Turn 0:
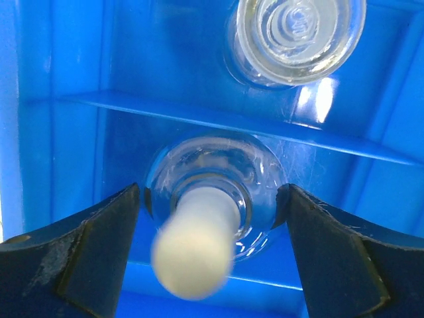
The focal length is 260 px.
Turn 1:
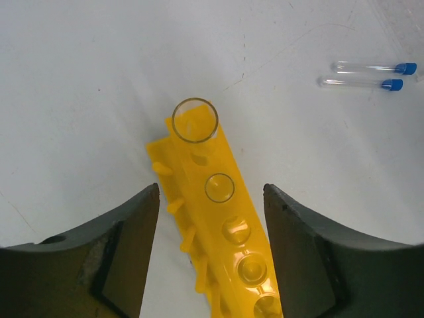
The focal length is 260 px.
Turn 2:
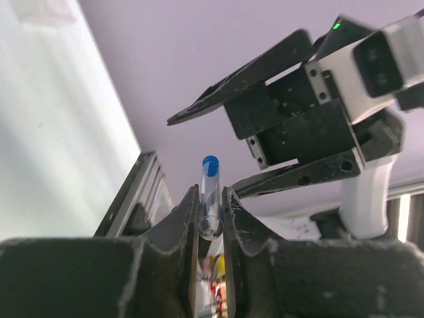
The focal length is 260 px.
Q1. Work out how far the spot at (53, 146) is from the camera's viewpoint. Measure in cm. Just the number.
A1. 32.6

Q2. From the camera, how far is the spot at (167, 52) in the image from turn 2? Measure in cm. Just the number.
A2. 60.1

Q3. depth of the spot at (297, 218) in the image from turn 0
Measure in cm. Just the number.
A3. 12.6

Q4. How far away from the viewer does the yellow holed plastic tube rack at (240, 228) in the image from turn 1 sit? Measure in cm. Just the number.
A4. 19.4

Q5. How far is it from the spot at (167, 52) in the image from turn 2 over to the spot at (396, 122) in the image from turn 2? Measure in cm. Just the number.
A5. 49.2

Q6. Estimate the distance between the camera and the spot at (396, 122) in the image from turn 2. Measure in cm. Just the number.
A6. 28.7

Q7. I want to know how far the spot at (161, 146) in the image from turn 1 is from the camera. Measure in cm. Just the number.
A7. 27.7

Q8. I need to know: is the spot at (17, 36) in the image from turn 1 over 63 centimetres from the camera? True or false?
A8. false

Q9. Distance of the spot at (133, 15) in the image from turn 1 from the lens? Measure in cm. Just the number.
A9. 29.2

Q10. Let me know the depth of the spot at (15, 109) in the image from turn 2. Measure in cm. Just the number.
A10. 28.1

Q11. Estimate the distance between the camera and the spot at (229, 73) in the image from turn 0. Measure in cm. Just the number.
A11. 16.8

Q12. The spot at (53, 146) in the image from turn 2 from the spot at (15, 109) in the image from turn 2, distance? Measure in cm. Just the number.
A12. 6.1

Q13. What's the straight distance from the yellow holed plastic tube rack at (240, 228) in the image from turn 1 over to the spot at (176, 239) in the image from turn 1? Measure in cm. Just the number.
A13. 11.0

